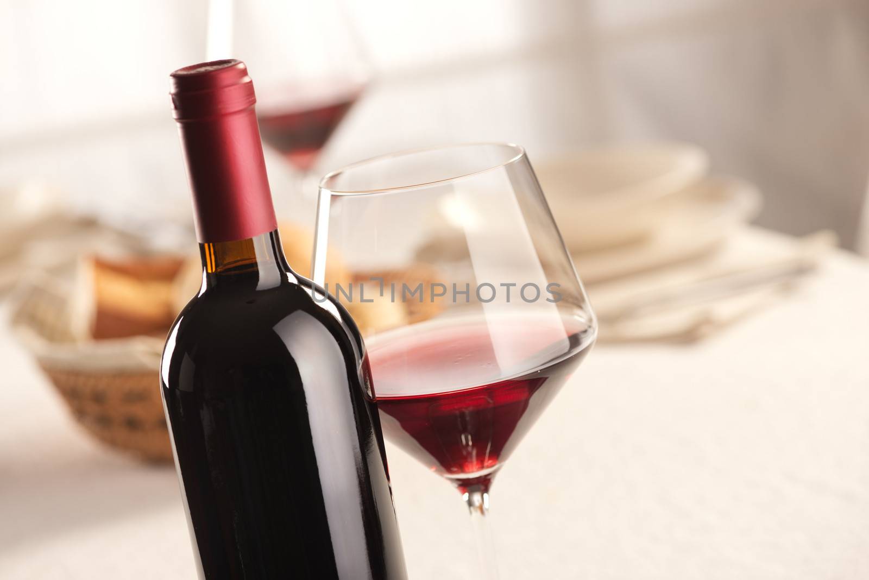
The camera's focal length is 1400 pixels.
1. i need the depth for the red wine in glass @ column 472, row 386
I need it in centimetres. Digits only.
58.6
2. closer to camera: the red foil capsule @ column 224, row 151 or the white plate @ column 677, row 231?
red foil capsule
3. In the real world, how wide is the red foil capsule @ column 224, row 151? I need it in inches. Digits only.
1.1
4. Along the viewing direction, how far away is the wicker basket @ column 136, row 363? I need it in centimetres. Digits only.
78.6
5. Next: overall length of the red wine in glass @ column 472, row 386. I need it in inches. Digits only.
3.8
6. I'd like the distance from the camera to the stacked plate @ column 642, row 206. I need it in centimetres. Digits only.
103.0
